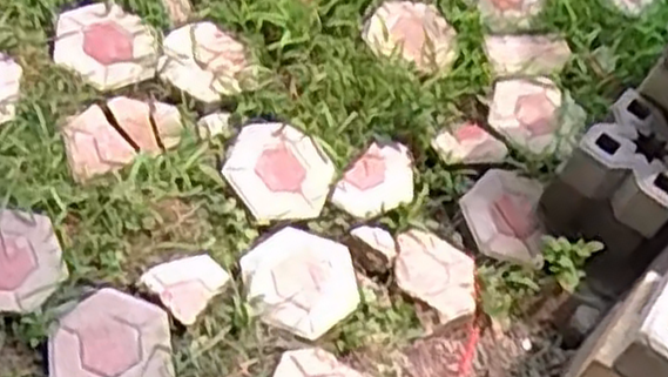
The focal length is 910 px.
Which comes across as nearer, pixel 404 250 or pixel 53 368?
pixel 53 368

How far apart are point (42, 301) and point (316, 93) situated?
2.084 feet

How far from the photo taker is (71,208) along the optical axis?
5.063 ft

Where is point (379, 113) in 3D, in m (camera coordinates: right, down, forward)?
(0.087, -0.144, 1.750)

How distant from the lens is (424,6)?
1.931 meters

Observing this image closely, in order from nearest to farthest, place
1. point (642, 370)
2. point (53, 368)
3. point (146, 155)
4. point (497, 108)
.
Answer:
point (642, 370) < point (53, 368) < point (146, 155) < point (497, 108)

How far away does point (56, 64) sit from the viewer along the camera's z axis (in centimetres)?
166.1

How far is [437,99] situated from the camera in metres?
1.801

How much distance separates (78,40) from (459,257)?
2.690 ft

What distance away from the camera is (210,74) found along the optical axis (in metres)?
1.742

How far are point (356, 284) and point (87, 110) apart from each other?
575mm

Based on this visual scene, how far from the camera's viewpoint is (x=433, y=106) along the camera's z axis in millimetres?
1798

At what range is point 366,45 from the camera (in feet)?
6.104

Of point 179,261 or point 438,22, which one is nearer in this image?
point 179,261

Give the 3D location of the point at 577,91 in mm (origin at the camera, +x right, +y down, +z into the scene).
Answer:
(497, -200, 1899)

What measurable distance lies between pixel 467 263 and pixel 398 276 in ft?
0.469

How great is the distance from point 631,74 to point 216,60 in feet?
2.714

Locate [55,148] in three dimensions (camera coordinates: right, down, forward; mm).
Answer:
(-488, -70, 1573)

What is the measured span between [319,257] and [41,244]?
0.470m

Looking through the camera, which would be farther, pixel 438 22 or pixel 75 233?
pixel 438 22

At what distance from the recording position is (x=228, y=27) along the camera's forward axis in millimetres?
1828

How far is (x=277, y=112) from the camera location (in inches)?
68.25

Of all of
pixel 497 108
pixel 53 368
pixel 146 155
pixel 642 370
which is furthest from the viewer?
pixel 497 108
